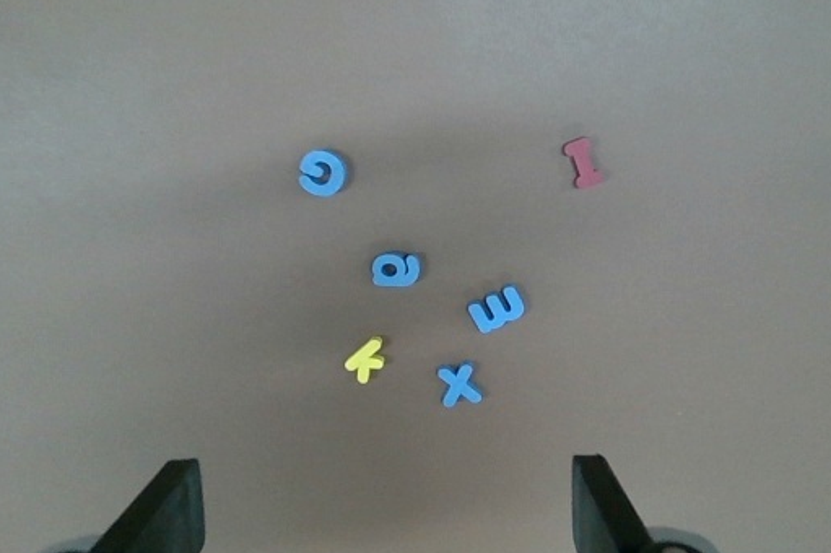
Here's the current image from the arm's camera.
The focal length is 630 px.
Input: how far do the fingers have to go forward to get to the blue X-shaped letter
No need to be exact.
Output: Roughly 296 millimeters
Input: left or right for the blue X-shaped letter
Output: Right
